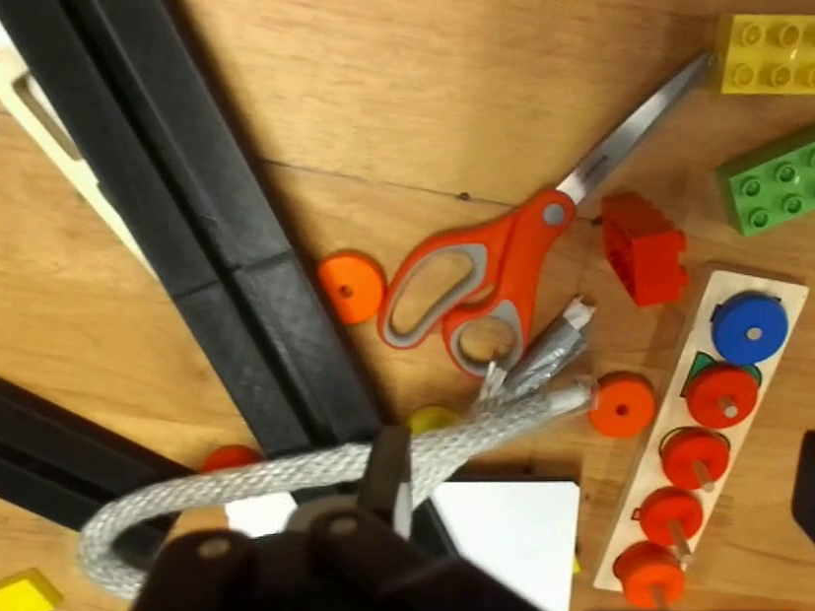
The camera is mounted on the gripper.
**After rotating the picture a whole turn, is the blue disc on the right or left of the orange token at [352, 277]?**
right

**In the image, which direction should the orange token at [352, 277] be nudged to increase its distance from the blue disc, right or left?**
left

